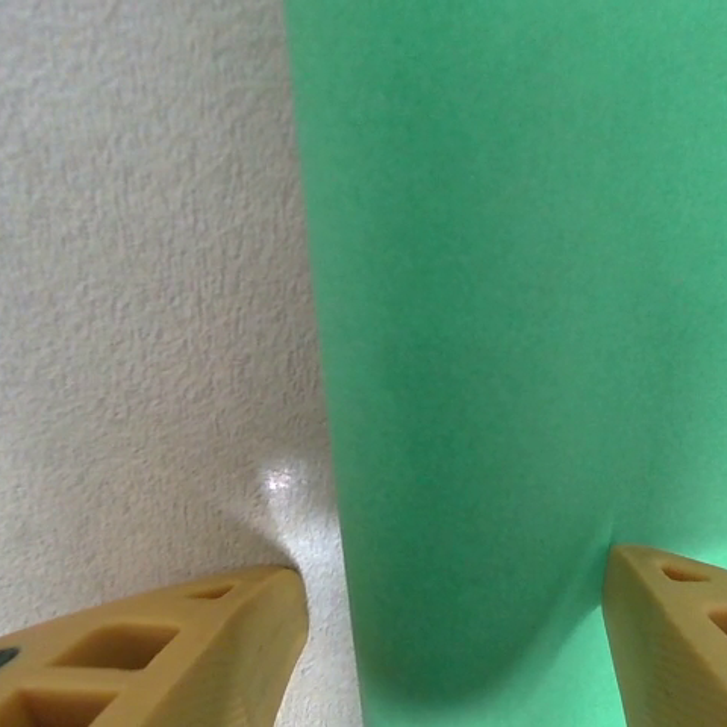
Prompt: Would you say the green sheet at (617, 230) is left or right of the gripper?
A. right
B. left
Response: A

